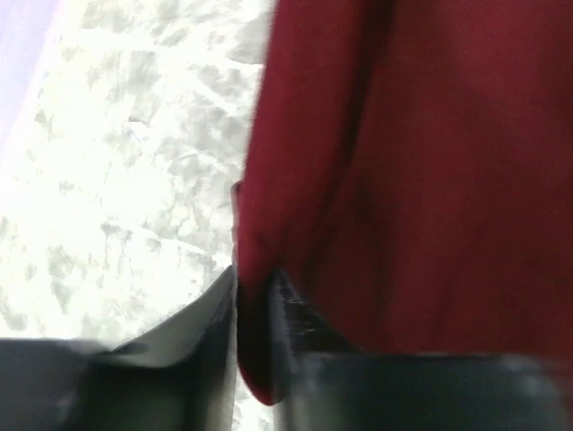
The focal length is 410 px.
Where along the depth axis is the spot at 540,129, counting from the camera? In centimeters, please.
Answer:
I'd estimate 14.6cm.
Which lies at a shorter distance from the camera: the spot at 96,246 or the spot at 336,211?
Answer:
It's the spot at 336,211.
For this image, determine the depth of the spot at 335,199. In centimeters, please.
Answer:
16.8cm or so.
